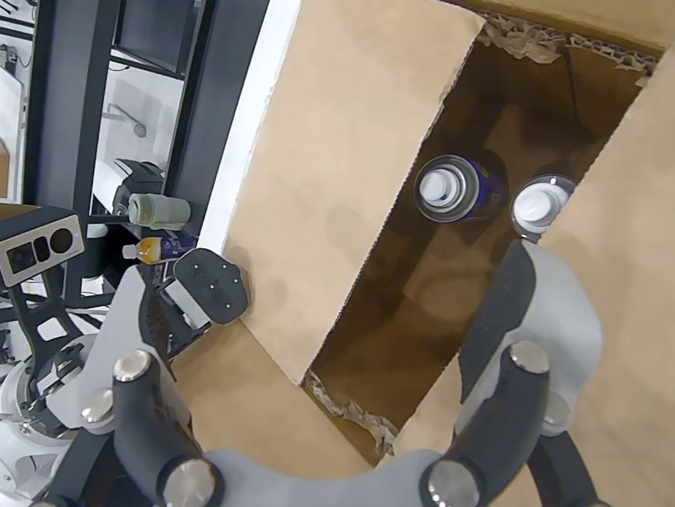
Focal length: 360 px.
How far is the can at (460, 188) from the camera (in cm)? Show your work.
Actual span ~ 4.1 cm
Endpoints: (460, 156), (460, 220)
Span in pixels = 220 - 156 = 64 px
Distance from the camera = focal length * actual span / span in pixels = 360 * 4.1 / 64 = 23.1 cm
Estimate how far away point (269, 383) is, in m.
0.252
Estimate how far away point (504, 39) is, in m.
0.168
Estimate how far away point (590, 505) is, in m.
0.065
